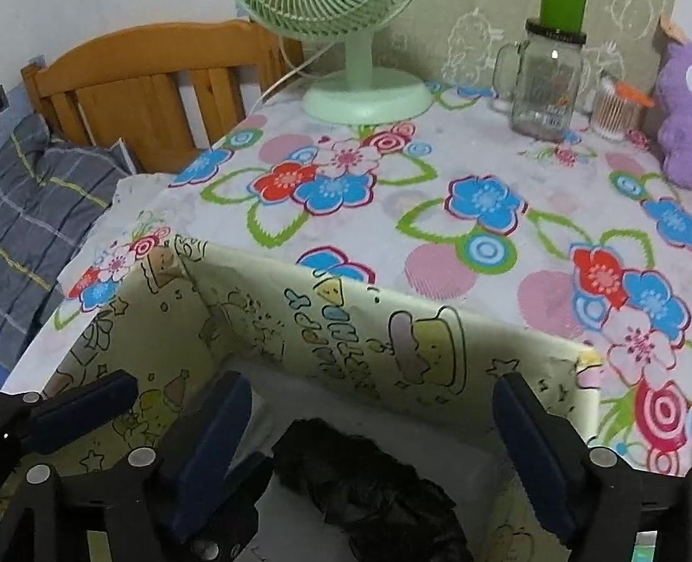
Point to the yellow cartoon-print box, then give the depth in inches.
(x=387, y=330), 5.9 in
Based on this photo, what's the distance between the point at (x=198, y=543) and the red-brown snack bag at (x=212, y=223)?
Not in this picture.
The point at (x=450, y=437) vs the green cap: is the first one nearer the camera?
Yes.
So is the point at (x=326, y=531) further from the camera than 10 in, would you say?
No.
